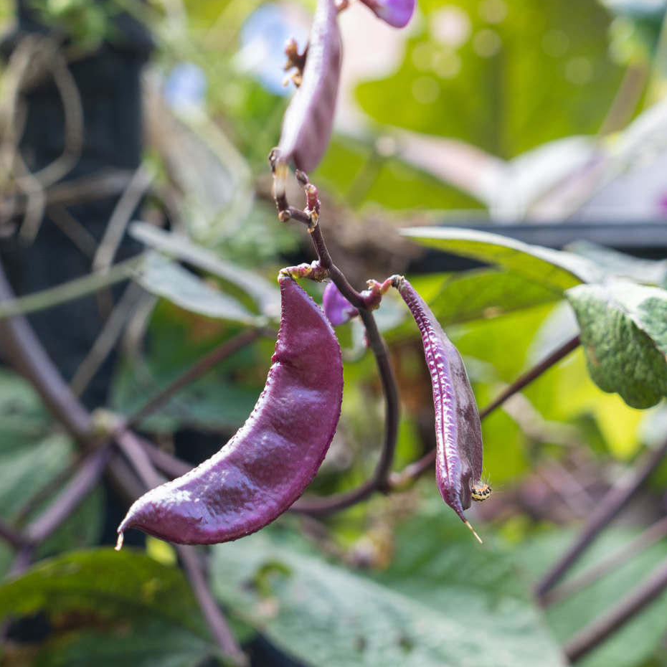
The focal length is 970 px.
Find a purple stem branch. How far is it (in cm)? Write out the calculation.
Position in the image: (379, 361)
Edges: (302, 171), (369, 494)
Span in pixels = √((369 − 302)² + (494 − 171)²) = 330 px
Physical span ≈ 9.1 cm
Depth = focal length × physical span ÷ span in pixels = 970 × 9.1 ÷ 330 = 26.7 cm
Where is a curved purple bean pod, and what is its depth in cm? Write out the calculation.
Position in the image: (259, 442)
Edges: (186, 543), (334, 335)
Span in pixels = √((334 − 186)² + (543 − 335)²) = 255 px
Physical span ≈ 5.6 cm
Depth = focal length × physical span ÷ span in pixels = 970 × 5.6 ÷ 255 = 21.3 cm
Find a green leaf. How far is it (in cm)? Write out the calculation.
Position in the image: (511, 257)
Edges: (405, 229), (601, 278)
Span in pixels = √((601 − 405)² + (278 − 229)²) = 202 px
Physical span ≈ 6.0 cm
Depth = focal length × physical span ÷ span in pixels = 970 × 6.0 ÷ 202 = 28.8 cm
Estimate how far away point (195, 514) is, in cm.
20.3
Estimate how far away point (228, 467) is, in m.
0.21
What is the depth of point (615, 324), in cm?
25.7
